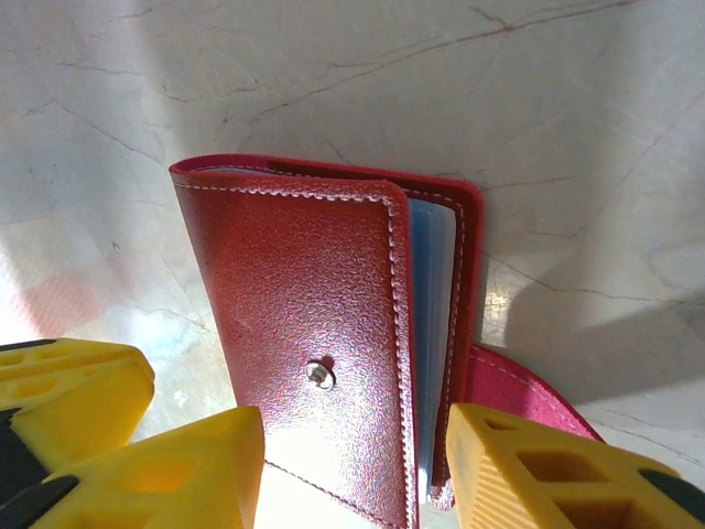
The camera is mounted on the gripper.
Distance from the end of the fingers to the card holder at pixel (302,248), please. I need it in cm.

4 cm

